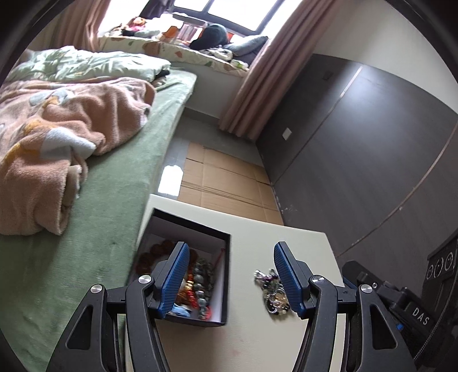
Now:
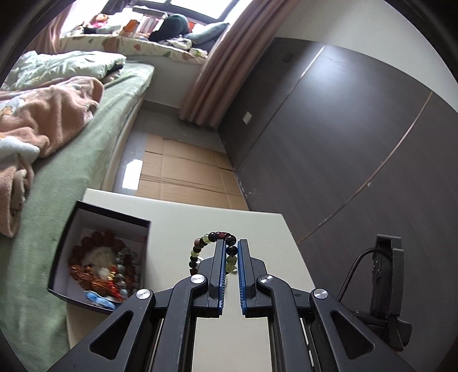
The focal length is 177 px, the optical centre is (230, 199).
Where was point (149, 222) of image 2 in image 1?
[229, 236]
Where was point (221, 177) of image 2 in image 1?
[259, 191]
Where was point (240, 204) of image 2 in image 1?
[277, 219]
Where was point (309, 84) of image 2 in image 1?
[348, 105]
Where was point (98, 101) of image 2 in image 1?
[151, 105]
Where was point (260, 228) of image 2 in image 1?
[308, 245]
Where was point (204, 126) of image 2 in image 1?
[243, 138]
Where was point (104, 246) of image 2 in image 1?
hidden
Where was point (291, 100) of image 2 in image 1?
[331, 120]
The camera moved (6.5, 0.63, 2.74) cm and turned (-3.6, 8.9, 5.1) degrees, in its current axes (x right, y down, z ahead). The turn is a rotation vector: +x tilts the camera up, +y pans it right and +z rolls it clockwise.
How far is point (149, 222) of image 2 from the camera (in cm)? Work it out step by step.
Same point in image 1: (229, 236)
Lens distortion: too large to triangulate
Estimated depth ≈ 19.5 cm
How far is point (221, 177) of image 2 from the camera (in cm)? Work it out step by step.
Same point in image 1: (259, 191)
Lens distortion: small
Corrected for the turn = (259, 191) rotated by (3.6, -8.9, -5.1) degrees = (230, 179)
Parallax in x = 230 − 221 = 9 px, too small to triangulate
Estimated depth ≈ 123.4 cm
